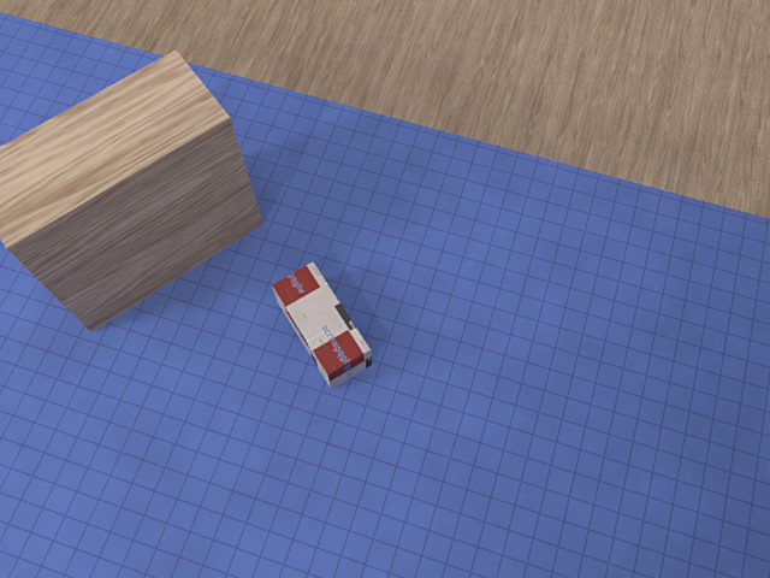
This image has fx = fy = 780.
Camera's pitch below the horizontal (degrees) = 66°
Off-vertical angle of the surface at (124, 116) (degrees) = 90°
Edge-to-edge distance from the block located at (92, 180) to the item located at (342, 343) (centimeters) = 6.8 cm
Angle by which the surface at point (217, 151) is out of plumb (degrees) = 0°
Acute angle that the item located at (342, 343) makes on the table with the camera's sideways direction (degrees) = 58°
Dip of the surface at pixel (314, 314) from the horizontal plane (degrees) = 0°
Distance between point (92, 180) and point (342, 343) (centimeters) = 20.5 cm
